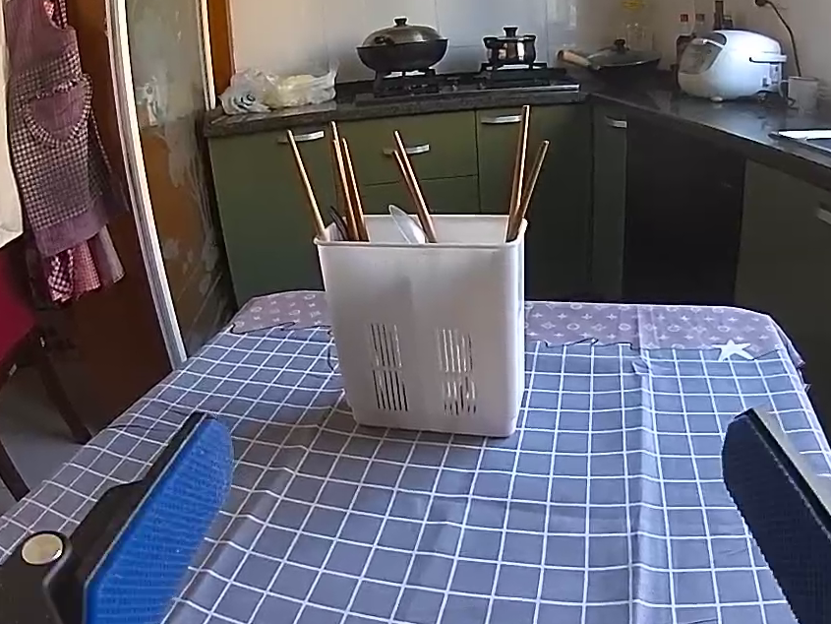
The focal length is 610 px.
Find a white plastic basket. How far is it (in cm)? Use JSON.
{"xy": [428, 322], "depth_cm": 41.9}
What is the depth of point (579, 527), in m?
0.355
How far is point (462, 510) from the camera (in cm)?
37.6
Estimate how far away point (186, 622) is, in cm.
27.9
